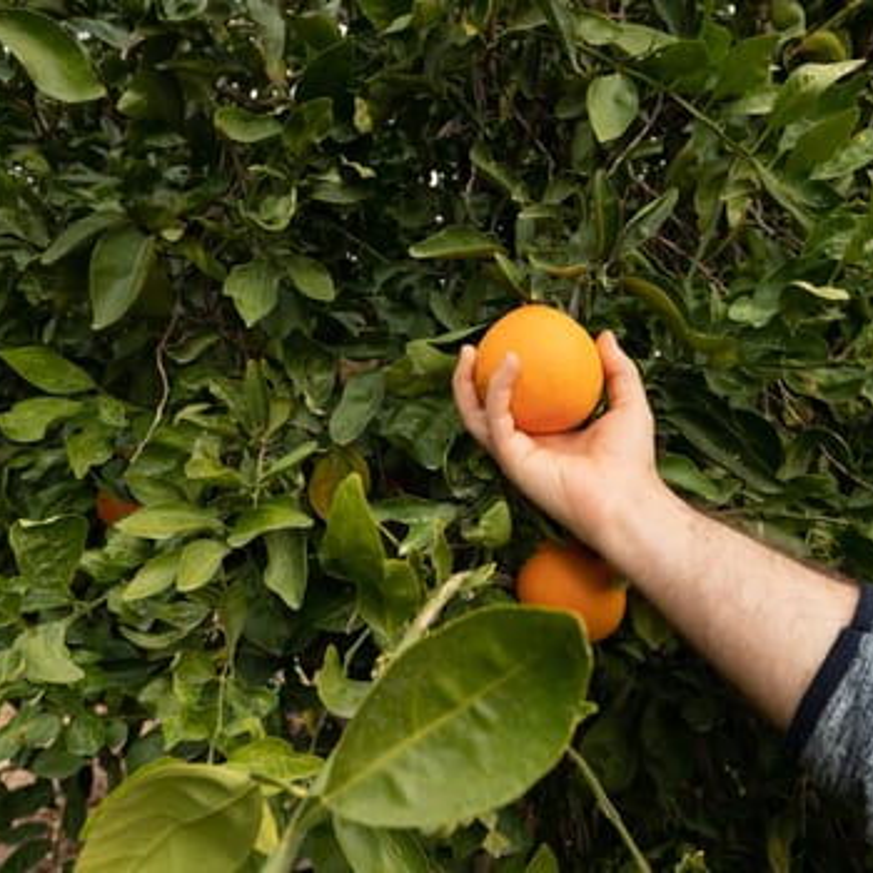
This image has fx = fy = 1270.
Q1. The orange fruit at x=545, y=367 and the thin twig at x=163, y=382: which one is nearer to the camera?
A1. The orange fruit

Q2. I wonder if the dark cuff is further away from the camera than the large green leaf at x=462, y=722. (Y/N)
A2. Y

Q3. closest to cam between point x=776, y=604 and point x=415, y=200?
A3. Point x=776, y=604

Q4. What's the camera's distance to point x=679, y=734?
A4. 102.2 centimetres

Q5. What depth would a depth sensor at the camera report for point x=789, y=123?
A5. 83.2 centimetres

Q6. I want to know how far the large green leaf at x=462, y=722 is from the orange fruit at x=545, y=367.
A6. 33.5 centimetres

